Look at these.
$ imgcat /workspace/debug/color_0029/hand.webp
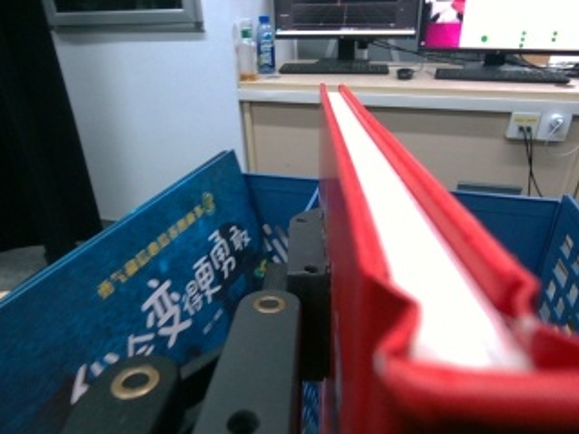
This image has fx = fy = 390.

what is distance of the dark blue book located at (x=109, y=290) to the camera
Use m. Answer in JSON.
{"answer_m": 0.19}

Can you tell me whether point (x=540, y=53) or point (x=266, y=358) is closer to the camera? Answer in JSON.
{"answer": "point (x=266, y=358)"}

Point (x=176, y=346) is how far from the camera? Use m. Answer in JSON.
{"answer_m": 0.23}

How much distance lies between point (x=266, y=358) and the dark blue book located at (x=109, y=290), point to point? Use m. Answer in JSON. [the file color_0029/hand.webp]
{"answer_m": 0.15}

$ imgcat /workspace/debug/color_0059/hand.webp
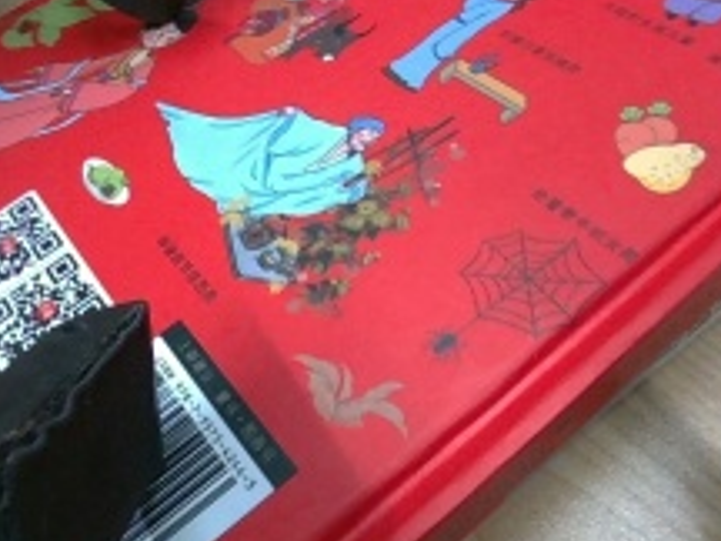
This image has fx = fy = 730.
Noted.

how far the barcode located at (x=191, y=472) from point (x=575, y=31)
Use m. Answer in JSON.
{"answer_m": 0.09}

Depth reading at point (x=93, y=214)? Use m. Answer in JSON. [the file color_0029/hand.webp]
{"answer_m": 1.58}

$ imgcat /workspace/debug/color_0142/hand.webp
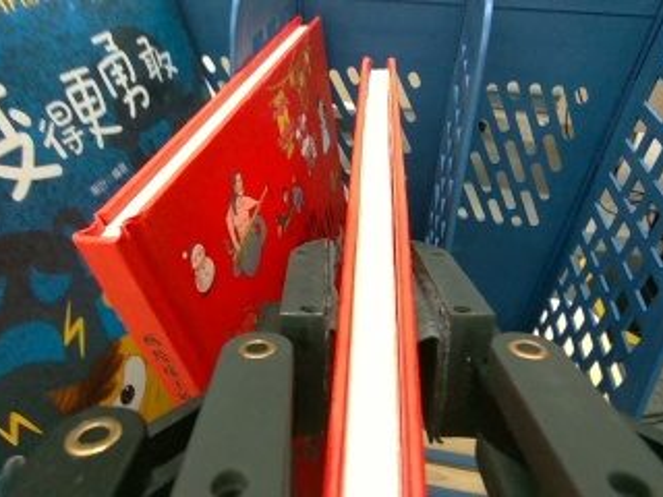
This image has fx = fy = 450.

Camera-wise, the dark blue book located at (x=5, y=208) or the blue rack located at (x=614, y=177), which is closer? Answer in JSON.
{"answer": "dark blue book"}

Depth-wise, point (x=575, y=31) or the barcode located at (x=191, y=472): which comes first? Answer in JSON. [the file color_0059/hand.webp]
{"answer": "barcode located at (x=191, y=472)"}

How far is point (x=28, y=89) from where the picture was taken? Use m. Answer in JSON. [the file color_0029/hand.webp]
{"answer_m": 1.35}

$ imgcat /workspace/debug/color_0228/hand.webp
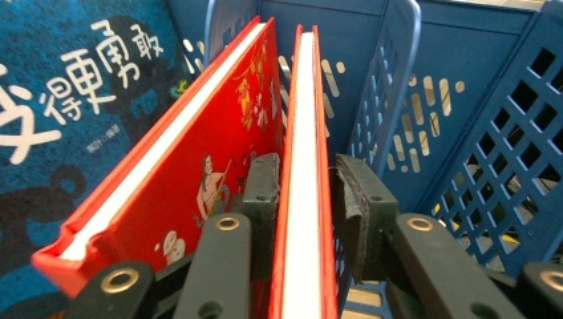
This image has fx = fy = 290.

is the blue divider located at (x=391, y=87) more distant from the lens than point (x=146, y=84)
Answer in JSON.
{"answer": false}

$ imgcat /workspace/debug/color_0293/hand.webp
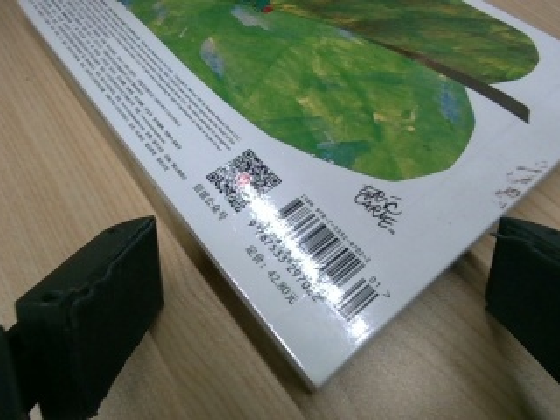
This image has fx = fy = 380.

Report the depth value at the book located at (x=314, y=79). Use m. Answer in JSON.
{"answer_m": 0.12}

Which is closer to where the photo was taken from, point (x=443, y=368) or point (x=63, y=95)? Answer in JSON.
{"answer": "point (x=443, y=368)"}

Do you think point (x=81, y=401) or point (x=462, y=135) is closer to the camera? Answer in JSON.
{"answer": "point (x=81, y=401)"}

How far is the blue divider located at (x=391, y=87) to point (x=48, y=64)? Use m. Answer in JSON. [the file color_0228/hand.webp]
{"answer_m": 0.15}

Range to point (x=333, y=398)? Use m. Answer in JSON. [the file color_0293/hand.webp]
{"answer_m": 0.09}

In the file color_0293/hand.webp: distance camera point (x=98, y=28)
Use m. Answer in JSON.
{"answer_m": 0.15}

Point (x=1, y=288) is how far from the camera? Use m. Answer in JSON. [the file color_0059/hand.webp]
{"answer_m": 0.12}

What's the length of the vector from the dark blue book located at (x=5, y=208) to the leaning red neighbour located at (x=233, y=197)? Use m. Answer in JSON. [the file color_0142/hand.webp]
{"answer_m": 0.08}

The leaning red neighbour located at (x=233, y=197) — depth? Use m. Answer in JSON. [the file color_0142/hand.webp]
{"answer_m": 0.13}

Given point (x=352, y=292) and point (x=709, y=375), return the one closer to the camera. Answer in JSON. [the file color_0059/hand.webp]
{"answer": "point (x=352, y=292)"}

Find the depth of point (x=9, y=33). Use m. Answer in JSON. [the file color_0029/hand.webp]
{"answer_m": 1.28}

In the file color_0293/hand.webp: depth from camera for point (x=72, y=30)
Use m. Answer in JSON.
{"answer_m": 0.15}

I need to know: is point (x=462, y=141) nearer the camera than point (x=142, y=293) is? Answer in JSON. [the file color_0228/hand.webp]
{"answer": false}

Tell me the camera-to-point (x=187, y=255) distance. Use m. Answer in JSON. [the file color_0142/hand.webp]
{"answer_m": 0.11}

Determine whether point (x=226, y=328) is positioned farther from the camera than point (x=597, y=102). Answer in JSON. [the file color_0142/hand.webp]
{"answer": false}

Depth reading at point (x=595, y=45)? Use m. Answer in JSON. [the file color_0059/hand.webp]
{"answer_m": 0.12}

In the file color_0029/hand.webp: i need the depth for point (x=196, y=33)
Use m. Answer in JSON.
{"answer_m": 1.38}

